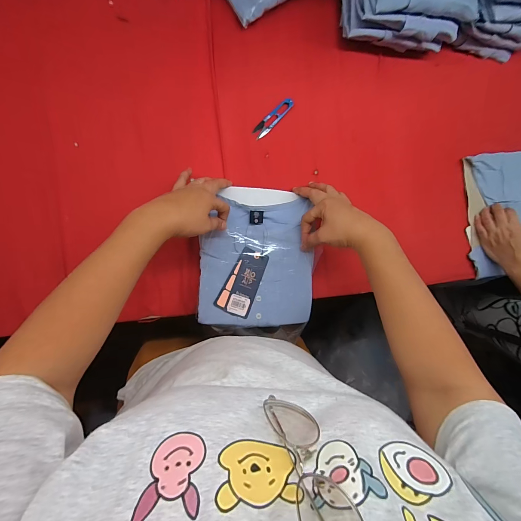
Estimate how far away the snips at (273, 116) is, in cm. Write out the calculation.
Opposite edges: (293, 100), (256, 137)
Real size ≈ 10.2 cm
Apparent size = sqrt((293 - 256)^2 + (137 - 100)^2) = 52 px
Focal length ≈ 280 px
Distance from the camera = focal length * real size / apparent size = 280 * 10.2 / 52 = 54.9 cm
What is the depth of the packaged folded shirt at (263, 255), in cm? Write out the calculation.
Opposite edges: (255, 187), (255, 336)
Real size ≈ 27.7 cm
Apparent size = 336 - 187 = 149 px
Distance from the camera = focal length * real size / apparent size = 280 * 27.7 / 149 = 52.1 cm
